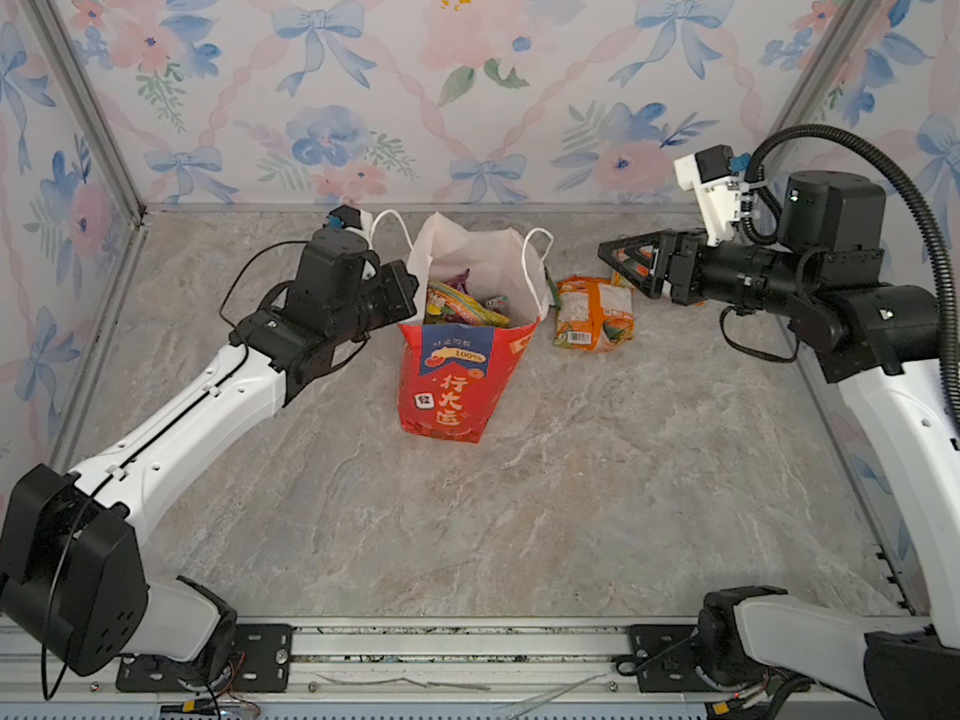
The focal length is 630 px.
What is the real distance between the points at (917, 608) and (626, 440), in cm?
41.3
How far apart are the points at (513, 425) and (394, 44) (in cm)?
62.3
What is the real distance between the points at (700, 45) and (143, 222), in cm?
104.0
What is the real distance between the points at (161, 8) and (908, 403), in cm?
101.0
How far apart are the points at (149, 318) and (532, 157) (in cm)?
74.1
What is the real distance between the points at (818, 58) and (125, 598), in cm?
116.5
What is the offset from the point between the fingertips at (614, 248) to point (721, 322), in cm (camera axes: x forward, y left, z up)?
-7.9, -7.4, -7.3
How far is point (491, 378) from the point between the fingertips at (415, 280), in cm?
15.7
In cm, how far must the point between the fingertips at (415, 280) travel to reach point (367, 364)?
25.5
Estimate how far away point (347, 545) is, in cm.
84.2
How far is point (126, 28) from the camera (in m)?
0.981
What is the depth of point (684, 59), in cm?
103.0
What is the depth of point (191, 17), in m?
0.972
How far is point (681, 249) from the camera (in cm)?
57.7
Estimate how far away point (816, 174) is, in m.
0.534
